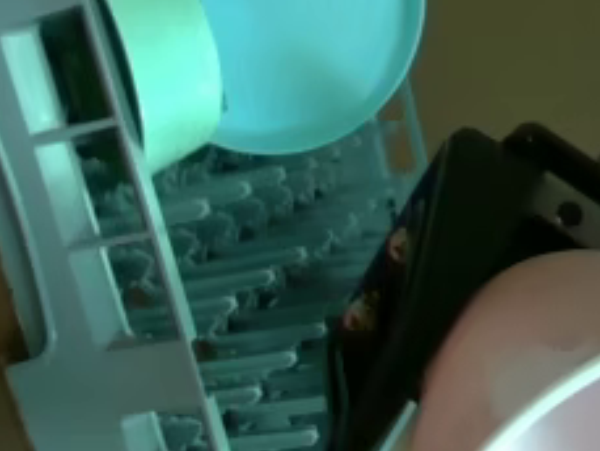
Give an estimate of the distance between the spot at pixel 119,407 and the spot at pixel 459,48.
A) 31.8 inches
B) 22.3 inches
B
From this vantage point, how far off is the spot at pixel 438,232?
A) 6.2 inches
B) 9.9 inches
A
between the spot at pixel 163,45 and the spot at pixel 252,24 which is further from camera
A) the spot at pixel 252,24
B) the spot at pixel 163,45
A
